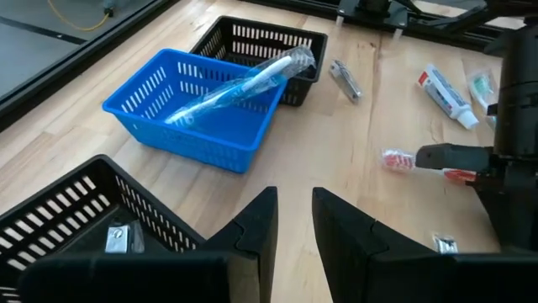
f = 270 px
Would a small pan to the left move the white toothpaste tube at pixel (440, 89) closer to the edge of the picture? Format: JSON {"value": "yes"}
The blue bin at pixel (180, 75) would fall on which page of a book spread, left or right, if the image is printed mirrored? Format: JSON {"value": "right"}
